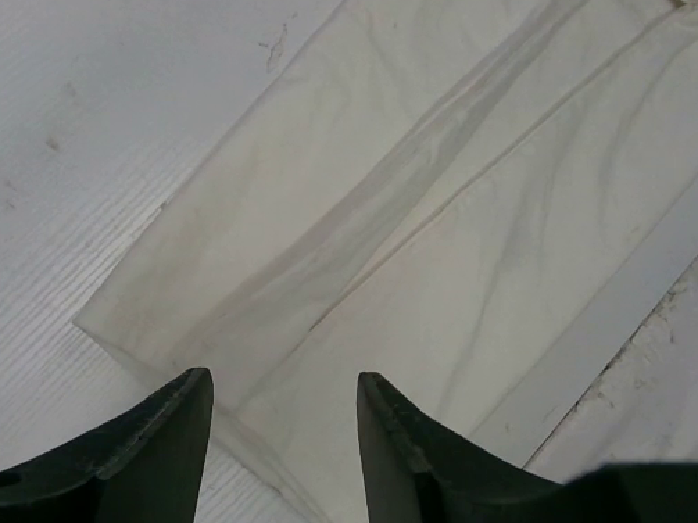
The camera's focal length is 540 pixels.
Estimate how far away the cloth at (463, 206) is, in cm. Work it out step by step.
Actual span ≈ 23.7 cm
Opposite edges: (295, 60), (581, 309)
Span in pixels = sqrt((581 - 295)^2 + (309 - 60)^2) = 379 px
Depth = focal length * actual span / span in pixels = 540 * 23.7 / 379 = 33.8 cm
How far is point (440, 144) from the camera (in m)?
0.326
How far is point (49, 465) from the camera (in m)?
0.083
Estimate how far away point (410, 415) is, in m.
0.107
